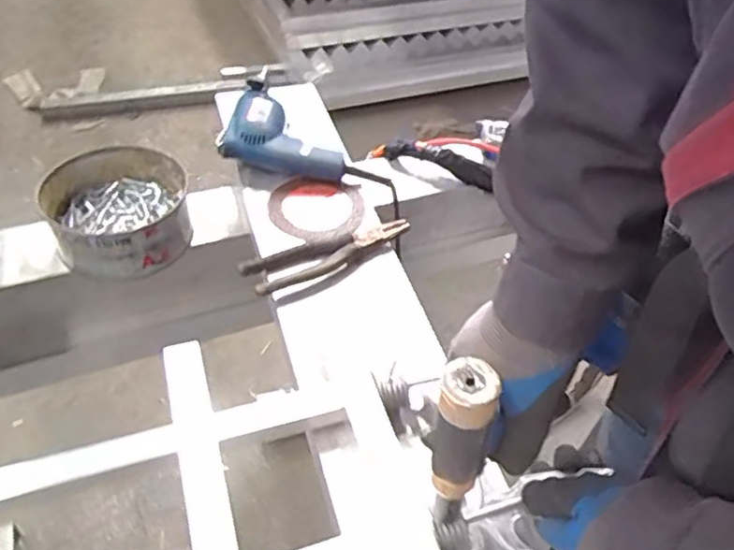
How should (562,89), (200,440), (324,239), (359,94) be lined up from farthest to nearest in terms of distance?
(359,94) → (324,239) → (200,440) → (562,89)

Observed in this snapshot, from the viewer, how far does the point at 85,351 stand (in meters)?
0.840

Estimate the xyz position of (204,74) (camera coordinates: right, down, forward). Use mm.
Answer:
(-554, -686, 2259)

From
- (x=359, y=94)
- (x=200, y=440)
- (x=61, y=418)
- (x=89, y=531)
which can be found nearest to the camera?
(x=200, y=440)

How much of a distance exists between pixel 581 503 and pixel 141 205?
62.2 centimetres

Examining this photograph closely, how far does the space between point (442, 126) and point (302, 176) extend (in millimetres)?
1304

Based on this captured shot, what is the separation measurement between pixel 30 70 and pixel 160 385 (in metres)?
1.572

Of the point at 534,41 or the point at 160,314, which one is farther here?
the point at 160,314

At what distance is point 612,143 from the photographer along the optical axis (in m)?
0.366

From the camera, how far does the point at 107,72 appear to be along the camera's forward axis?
7.572 ft

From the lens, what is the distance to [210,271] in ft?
2.847

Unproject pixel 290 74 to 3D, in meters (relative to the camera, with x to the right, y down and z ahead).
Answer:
(-0.252, -0.667, 2.187)

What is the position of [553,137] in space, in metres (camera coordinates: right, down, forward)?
(0.108, -0.079, 0.375)

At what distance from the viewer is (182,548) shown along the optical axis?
118.2 centimetres

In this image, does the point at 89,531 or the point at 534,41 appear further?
the point at 89,531

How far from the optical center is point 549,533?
1.680ft

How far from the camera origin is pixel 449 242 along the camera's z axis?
0.985 metres

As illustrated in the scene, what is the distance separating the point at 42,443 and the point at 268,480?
1.557ft

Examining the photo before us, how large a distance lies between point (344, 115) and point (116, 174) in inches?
48.54

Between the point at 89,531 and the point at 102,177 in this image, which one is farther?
the point at 89,531

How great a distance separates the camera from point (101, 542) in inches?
45.66

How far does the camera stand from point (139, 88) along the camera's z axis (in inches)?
85.87

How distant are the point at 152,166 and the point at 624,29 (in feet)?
2.233
